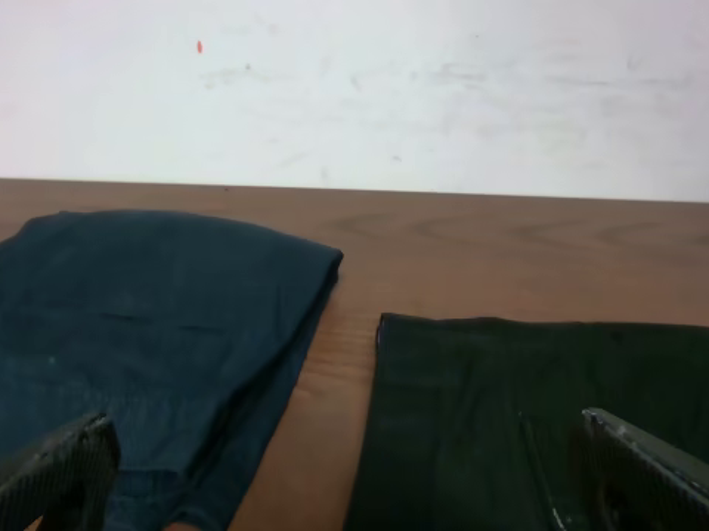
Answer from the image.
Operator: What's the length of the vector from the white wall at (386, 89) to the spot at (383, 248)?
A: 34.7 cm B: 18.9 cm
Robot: B
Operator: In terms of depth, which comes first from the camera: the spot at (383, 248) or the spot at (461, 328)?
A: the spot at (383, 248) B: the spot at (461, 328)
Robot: B
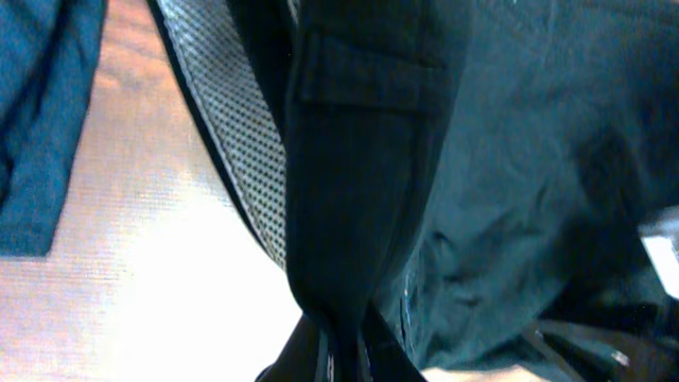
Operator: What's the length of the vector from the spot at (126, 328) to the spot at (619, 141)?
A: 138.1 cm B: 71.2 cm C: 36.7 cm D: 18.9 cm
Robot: C
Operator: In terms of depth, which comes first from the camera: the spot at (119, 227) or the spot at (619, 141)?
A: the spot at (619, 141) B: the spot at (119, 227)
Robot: B
